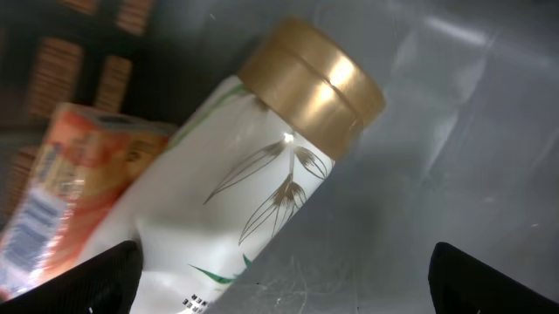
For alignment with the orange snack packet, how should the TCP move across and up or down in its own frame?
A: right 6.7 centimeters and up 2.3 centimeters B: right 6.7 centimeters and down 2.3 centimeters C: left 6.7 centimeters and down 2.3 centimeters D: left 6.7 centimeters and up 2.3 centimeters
D

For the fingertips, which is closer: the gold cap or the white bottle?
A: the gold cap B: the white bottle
B

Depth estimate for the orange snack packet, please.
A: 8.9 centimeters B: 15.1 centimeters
A

